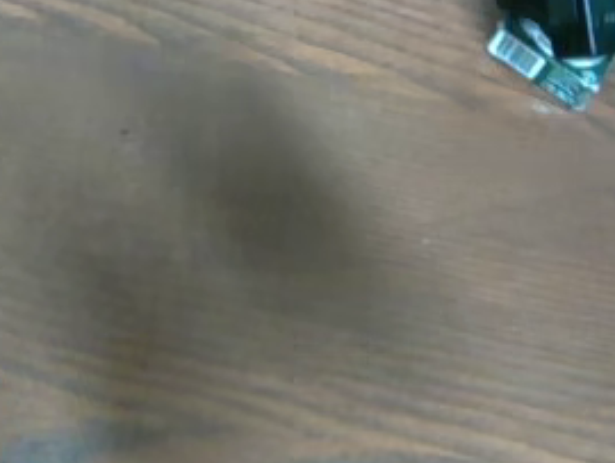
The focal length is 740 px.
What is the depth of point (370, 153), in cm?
38.1
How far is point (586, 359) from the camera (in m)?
0.352
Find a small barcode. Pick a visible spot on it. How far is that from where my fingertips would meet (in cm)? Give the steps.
Where the fingertips would meet: pixel (292, 422), depth ≈ 9.5 cm
Small barcode: pixel (509, 49), depth ≈ 42.1 cm
Ahead = object depth - fingertip depth = 42.1 - 9.5 = 32.6 cm
Right of the fingertips ≈ 12.0 cm
Down from the fingertips ≈ -9.7 cm
Distance = √(ahead² + right² + down²) = √(32.6² + 12.0² + (-9.7)²) = 36.1 cm
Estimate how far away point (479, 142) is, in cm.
39.7
